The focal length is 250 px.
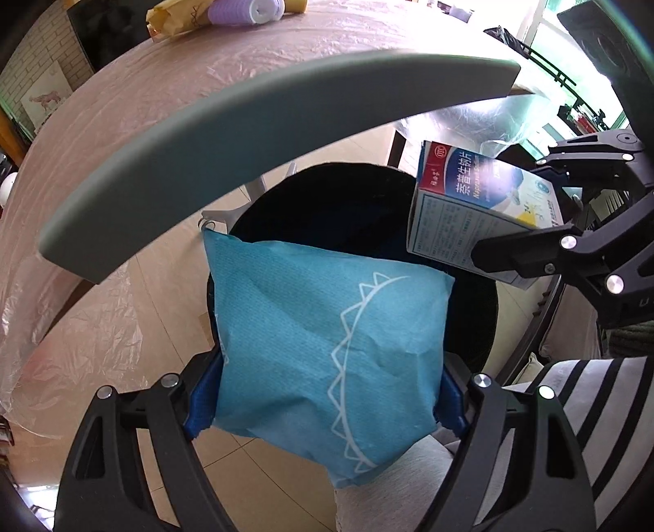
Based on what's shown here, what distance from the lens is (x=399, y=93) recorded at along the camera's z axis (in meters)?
0.09

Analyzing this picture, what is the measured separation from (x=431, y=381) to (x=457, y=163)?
0.09 metres

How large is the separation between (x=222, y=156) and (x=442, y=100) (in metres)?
0.12

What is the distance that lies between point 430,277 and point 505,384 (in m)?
0.79

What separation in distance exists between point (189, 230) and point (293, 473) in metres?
0.98

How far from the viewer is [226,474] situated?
1.998 feet

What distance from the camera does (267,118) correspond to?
0.07m

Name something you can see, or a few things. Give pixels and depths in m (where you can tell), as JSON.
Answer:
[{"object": "black trash bin", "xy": [343, 195]}, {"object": "striped shirt", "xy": [605, 413]}, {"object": "yellow wrapper", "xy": [176, 18]}, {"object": "blue paper packet", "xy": [323, 343], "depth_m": 0.059}]

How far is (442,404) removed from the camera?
0.210ft

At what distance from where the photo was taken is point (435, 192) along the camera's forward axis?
0.276ft

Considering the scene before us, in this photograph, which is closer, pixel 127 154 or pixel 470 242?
pixel 127 154

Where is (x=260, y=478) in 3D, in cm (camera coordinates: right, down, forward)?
(-21.8, 71.1, 61.2)

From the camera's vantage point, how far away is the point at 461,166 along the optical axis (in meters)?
0.09

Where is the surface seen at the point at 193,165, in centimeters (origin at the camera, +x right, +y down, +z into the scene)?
(-4.3, -3.4, 7.1)

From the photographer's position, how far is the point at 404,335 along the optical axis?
61 millimetres

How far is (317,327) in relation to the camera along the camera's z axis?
0.06m

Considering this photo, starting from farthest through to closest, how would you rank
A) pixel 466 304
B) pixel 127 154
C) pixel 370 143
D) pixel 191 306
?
1. pixel 370 143
2. pixel 191 306
3. pixel 466 304
4. pixel 127 154

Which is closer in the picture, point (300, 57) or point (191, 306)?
point (300, 57)
